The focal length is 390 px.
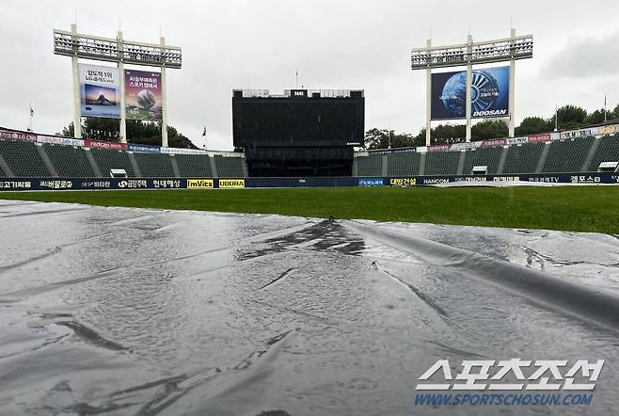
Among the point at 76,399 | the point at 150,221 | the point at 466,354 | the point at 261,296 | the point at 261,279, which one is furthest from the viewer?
the point at 150,221

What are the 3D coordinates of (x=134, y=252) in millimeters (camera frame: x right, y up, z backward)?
(-1481, -379, -3322)

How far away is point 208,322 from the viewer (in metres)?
1.68

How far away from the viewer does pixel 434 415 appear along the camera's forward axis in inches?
40.1

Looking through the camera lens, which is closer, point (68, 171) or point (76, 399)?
point (76, 399)

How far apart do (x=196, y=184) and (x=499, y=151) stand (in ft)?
105

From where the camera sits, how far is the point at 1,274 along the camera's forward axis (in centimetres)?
252

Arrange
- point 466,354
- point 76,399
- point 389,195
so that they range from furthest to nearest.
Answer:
point 389,195 > point 466,354 > point 76,399

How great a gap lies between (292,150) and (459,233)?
40.9 metres

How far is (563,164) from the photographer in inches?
1420

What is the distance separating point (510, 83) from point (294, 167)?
23.8 meters

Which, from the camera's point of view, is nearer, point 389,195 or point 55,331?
point 55,331

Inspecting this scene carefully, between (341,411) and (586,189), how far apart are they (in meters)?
24.7

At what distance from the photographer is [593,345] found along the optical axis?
141 centimetres

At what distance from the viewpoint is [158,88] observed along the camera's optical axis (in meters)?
39.8

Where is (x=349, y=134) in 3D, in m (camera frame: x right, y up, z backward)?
(4.36, 8.06, -42.72)

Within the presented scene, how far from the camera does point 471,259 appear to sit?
9.01 feet

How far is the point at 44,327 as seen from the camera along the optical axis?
5.27 ft

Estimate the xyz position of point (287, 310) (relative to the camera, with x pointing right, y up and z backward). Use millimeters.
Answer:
(-104, -480, -1841)

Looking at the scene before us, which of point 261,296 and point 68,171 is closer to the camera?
point 261,296

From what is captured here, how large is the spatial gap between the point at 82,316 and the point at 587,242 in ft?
13.5

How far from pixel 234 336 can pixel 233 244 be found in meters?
2.30

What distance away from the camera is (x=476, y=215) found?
7879mm
